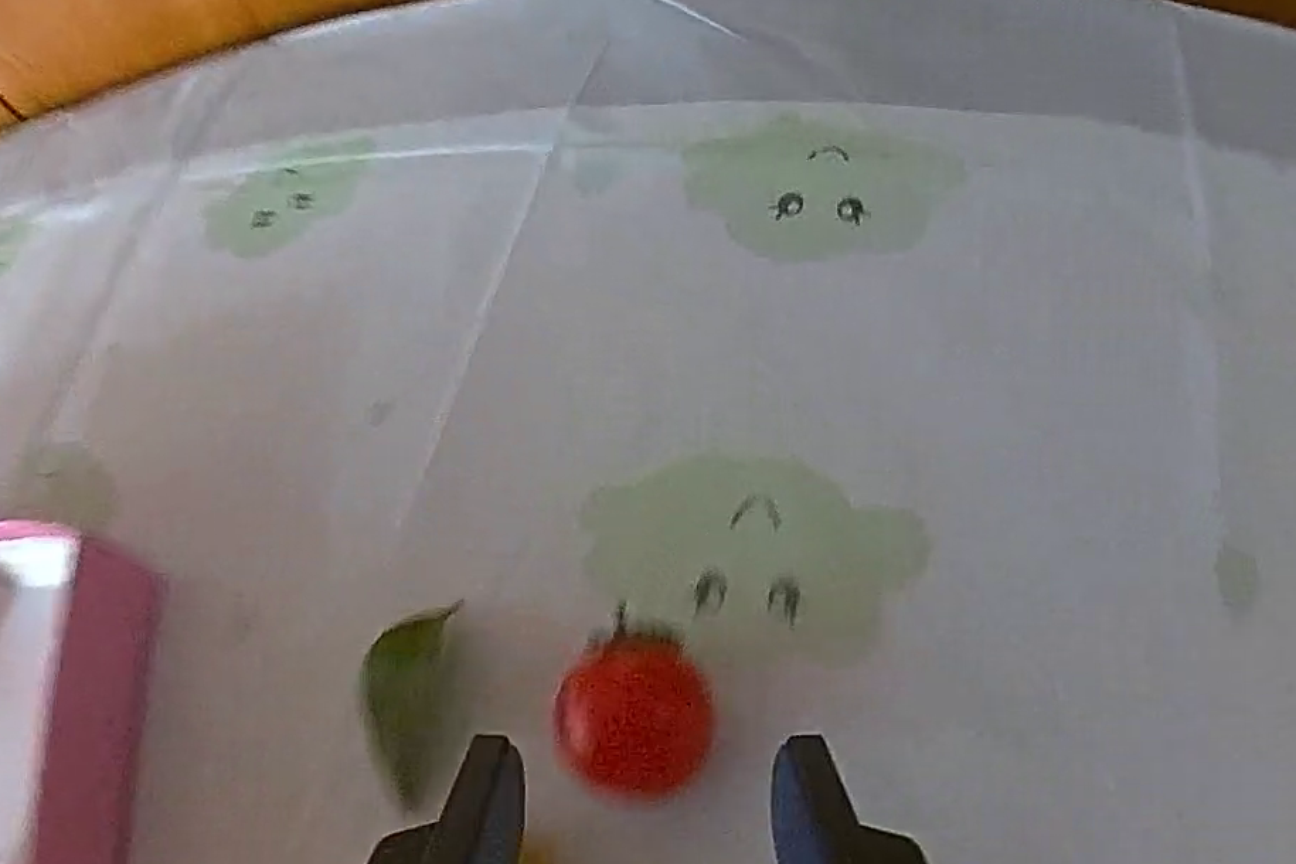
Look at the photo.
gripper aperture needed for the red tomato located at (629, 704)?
3 cm
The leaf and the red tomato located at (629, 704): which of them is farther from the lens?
the leaf
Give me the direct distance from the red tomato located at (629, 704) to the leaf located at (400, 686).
5 cm
